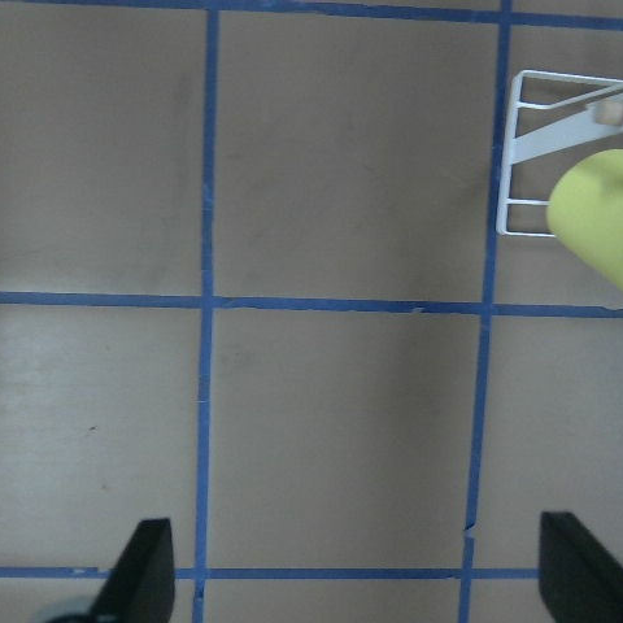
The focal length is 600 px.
how much sideways and how much vertical for the gripper to target the yellow IKEA cup
Use millimeters. Count right and up as positive.
(+176, +94)
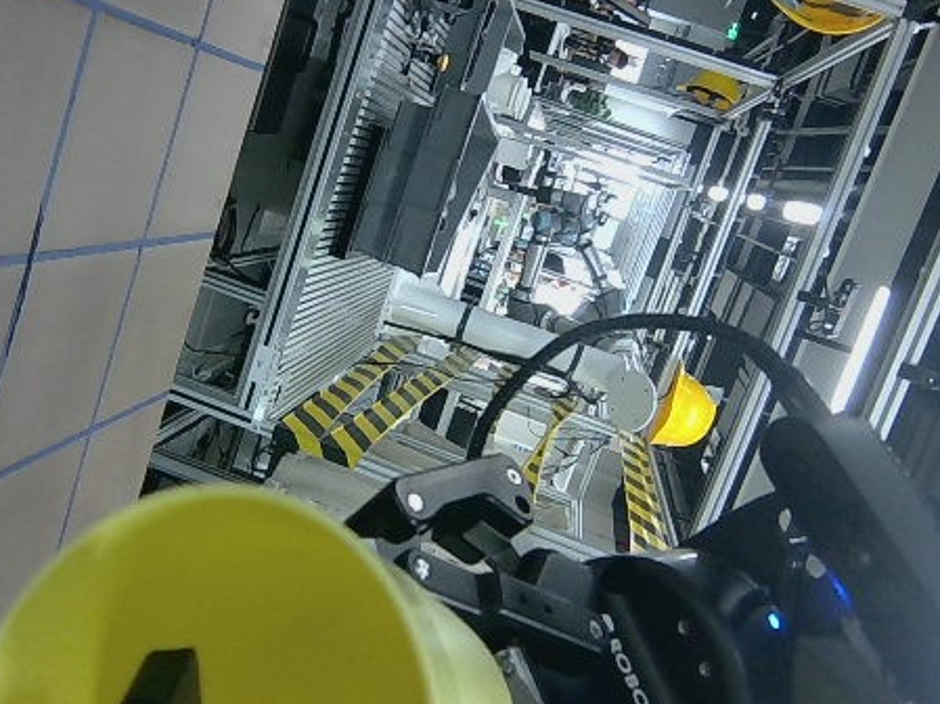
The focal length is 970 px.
how much sideways and how much vertical for the gripper to target the yellow IKEA cup near [352, 698]
Use millimeters. Positive means right and up.
(-22, -2)
